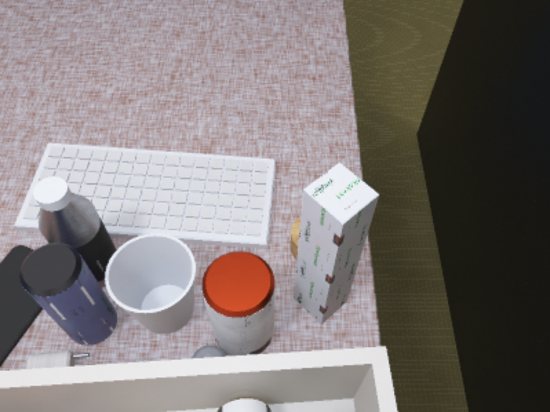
The box near (331, 240) is at a depth of 42.8cm.
Seen from the camera, the bottle near (73, 225) lies at a depth of 50.2cm.
A string stretched from the box near (331, 240) to the cup near (153, 281) would measure 24.5cm.
The distance from the camera to pixel (170, 175) is 66.4cm.
The camera sees pixel (161, 215) at a depth of 63.4cm.
The depth of pixel (161, 102) exceeds that of pixel (163, 335) by 19.5cm.
The distance between the lens and the cup near (153, 281) is 58.2cm.
In this image, the depth of the keyboard near (164, 193) is roughly 64.9cm.
